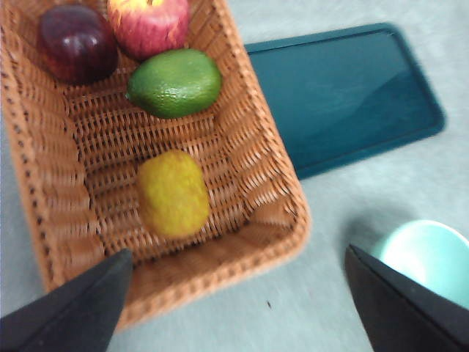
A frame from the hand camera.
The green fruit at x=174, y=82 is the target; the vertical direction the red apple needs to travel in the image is down.
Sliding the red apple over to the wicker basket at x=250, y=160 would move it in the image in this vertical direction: down.
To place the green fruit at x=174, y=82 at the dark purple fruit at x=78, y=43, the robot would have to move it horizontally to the left in the image.
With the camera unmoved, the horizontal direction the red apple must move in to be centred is right.
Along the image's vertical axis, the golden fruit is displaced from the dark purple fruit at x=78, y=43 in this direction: down.
